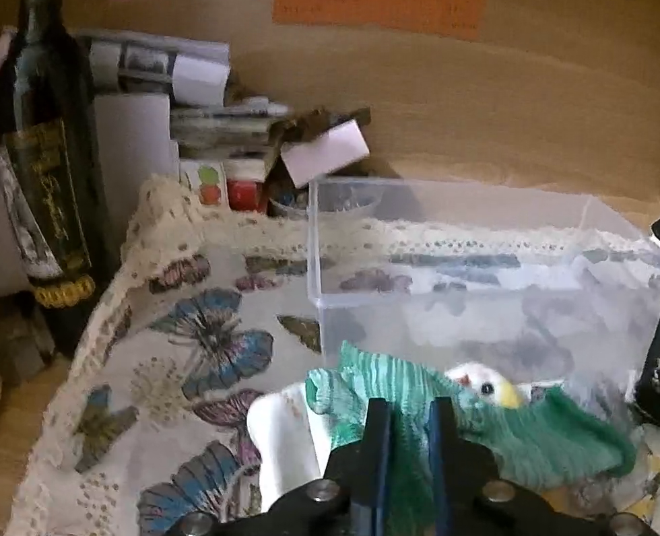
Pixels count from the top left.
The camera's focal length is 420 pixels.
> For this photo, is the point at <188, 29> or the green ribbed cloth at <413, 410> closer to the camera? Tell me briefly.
The green ribbed cloth at <413, 410> is in front.
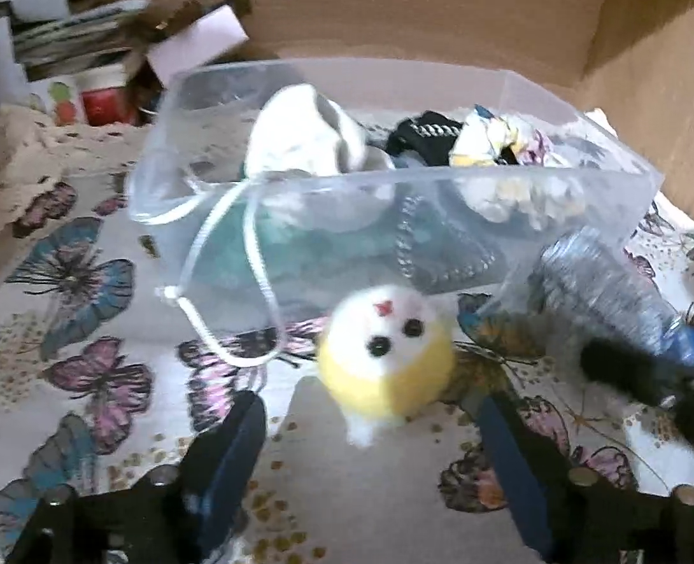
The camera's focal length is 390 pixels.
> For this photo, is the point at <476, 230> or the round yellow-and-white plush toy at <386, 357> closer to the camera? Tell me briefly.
The round yellow-and-white plush toy at <386, 357> is in front.
